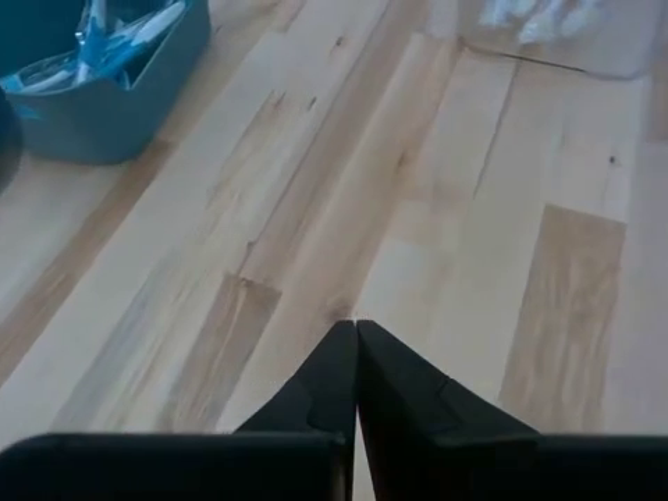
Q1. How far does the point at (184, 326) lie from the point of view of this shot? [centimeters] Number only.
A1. 26.8

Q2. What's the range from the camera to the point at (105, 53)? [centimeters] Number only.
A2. 36.2

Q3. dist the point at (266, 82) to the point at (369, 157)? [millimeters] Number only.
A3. 121

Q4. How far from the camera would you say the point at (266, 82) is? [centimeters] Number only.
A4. 37.5

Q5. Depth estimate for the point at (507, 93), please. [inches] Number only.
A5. 13.5

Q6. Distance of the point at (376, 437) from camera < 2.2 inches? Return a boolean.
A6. False

